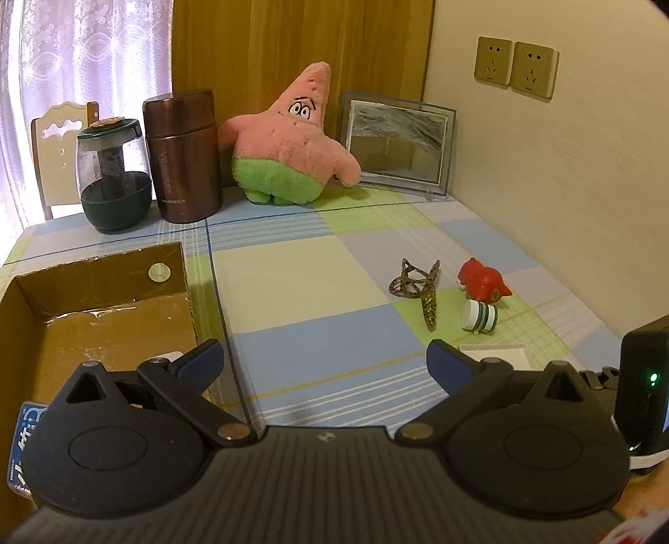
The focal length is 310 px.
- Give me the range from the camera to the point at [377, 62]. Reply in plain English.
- Roughly 0.510 m.
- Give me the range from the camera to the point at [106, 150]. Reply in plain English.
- Roughly 0.352 m.
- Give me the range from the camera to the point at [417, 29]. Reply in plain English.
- Roughly 0.489 m.
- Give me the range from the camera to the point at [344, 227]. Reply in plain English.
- Roughly 0.458 m.
